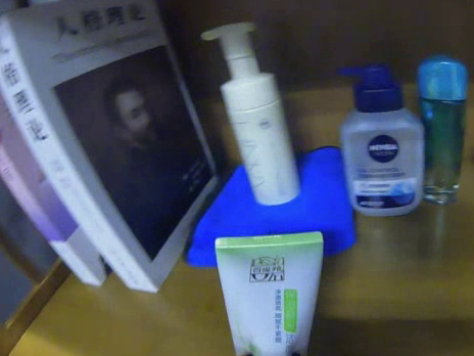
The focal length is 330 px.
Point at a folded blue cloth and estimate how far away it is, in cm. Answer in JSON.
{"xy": [322, 214], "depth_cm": 26.4}
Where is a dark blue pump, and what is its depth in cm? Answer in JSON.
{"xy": [383, 152], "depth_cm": 22.8}
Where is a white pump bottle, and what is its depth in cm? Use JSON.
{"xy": [258, 122], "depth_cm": 24.8}
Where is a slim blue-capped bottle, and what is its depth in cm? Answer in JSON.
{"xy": [441, 132], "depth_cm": 21.5}
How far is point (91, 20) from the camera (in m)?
0.173
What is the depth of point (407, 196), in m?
0.255
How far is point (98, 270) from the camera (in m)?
0.284
